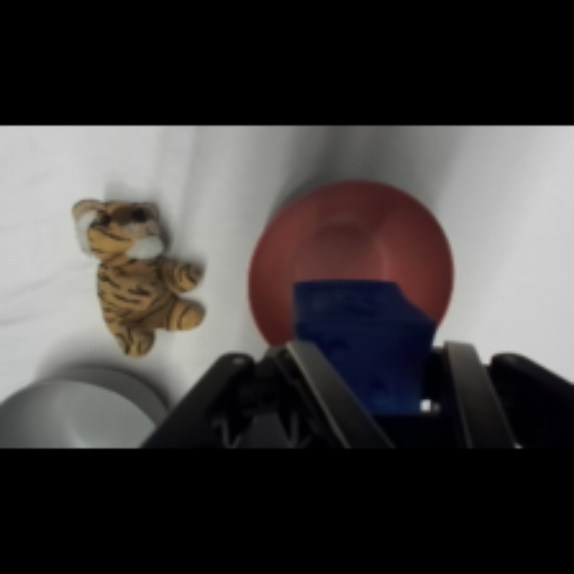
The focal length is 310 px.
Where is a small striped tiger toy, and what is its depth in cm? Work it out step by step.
Location: (139, 272)
Edges: (124, 200), (164, 330)
Span in the image = sqrt((164 - 124)^2 + (330 - 200)^2) = 136 px
Real span ≈ 12.6 cm
Distance from the camera = focal length * real span / span in the image = 310 * 12.6 / 136 = 28.7 cm
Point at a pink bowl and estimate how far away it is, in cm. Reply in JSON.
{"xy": [336, 237], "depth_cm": 30.6}
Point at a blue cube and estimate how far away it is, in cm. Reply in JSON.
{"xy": [362, 347], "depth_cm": 11.9}
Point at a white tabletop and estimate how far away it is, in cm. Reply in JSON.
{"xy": [513, 206], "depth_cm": 31.2}
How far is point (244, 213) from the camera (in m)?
0.305
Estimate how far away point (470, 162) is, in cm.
30.0
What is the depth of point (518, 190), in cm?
30.8
